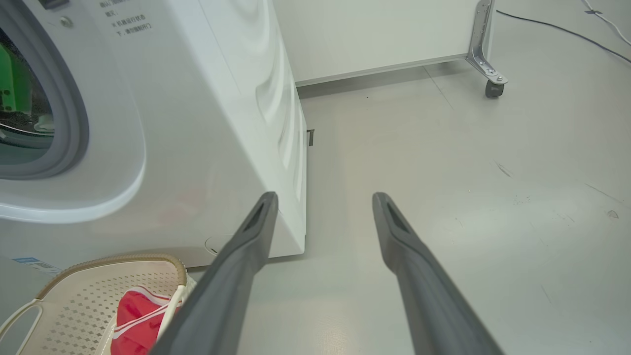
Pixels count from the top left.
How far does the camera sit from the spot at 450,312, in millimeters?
Roughly 61 mm

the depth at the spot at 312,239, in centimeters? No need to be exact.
Roughly 52 cm

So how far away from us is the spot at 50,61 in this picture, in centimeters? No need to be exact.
Roughly 21 cm

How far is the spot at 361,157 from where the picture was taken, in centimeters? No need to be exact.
Roughly 66 cm

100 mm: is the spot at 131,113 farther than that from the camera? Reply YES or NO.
YES

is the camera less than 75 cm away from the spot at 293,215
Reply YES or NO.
YES

